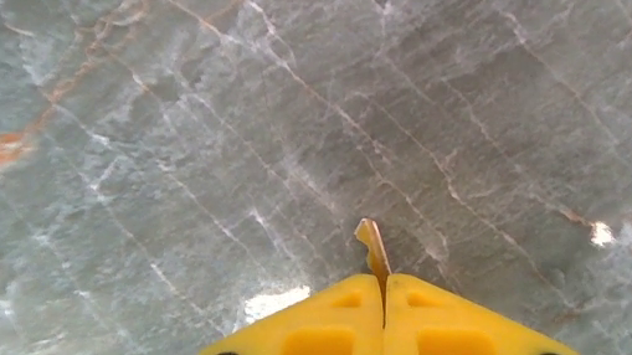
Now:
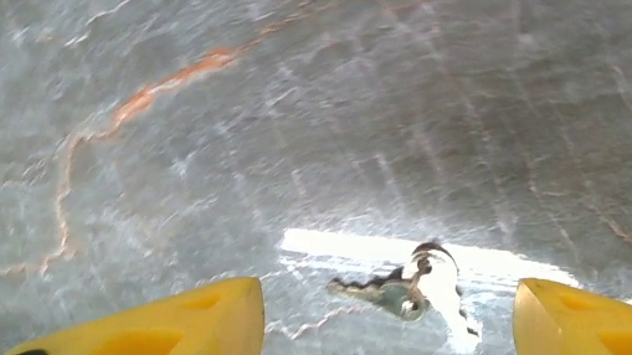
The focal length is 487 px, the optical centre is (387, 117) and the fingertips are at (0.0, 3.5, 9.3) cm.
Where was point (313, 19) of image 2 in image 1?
[113, 61]
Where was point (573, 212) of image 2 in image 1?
[511, 210]
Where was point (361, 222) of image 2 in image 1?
[259, 304]
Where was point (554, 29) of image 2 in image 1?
out of view
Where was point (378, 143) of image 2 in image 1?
[246, 197]
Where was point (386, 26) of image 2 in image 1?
[208, 44]
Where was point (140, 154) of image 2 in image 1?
out of view
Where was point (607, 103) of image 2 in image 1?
[510, 61]
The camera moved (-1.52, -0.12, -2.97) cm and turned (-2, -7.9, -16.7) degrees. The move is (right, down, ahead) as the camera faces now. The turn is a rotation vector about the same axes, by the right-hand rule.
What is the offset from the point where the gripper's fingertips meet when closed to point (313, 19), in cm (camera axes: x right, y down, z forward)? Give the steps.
Match in image 1: (113, 61)
Lens distortion: small
Corrected for the turn = (113, 61) rotated by (2, 7.9, 16.7) degrees = (221, -15)
Disparity in x = 221 − 313 = -92 px
Pixels from centre = 221 − 387 = -166 px
Depth = (focal length × move right − pixels from centre × move ahead) ÷ disparity = (487 × (-1.52) − (-166) × (-2.97)) ÷ (-92) = (-740.24 − 493.02) ÷ (-92) = -1233.26 ÷ (-92) = 13.4 cm
Right of the camera = (x − centre x) × depth ÷ focal length = (313 − 387) × 13.4 ÷ 487 = -2.0 cm
Down from the camera = (y − centre y) × depth ÷ focal length = (19 − 117) × 13.4 ÷ 487 = -2.7 cm
Offset = (right, down, depth) − fingertips = (-2.0, -2.7, 13.4) − (0.0, 3.5, 9.3) = (-2.0, -6.2, 4.1) cm
Between the fingers? no
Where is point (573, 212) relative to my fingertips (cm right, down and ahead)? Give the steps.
Match in image 1: (511, 210)
Lens distortion: small
Corrected for the turn = (511, 210) rotated by (2, 7.9, 16.7) degrees = (552, 239)
Disparity in y = 239 − 212 = 27 px
Pixels from centre = 239 − 117 = 122 px
Depth = (focal length × move down − pixels from centre × move ahead) ÷ disparity = (487 × (-0.12) − 122 × (-2.97)) ÷ 27 = (-58.44 − (-362.34)) ÷ 27 = 303.9 ÷ 27 = 11.3 cm
Right of the camera = (x − centre x) × depth ÷ focal length = (573 − 387) × 11.3 ÷ 487 = 4.3 cm
Down from the camera = (y − centre y) × depth ÷ focal length = (212 − 117) × 11.3 ÷ 487 = 2.2 cm
Offset = (right, down, depth) − fingertips = (4.3, 2.2, 11.3) − (0.0, 3.5, 9.3) = (4.3, -1.3, 2.0) cm
Between the fingers? no
